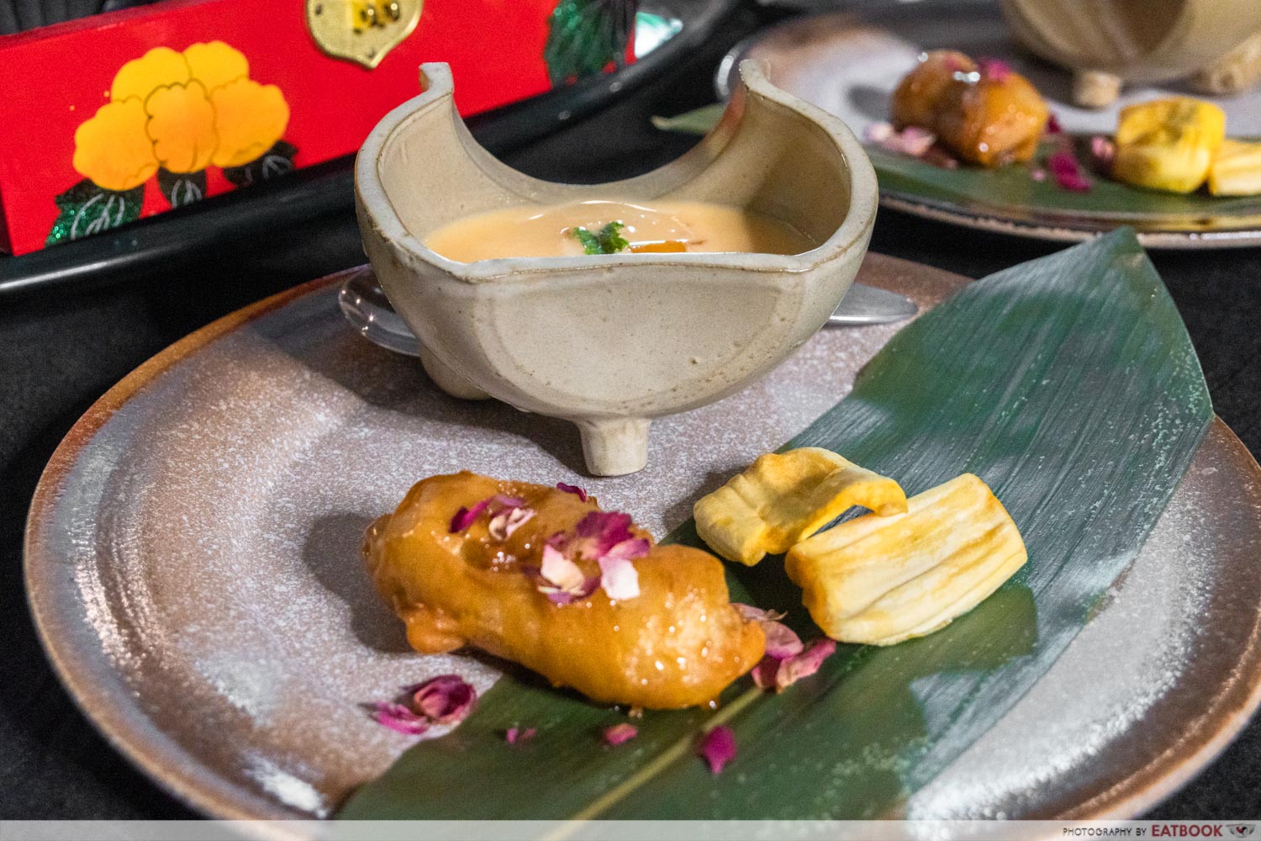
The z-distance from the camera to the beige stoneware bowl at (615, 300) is 35.4 cm.
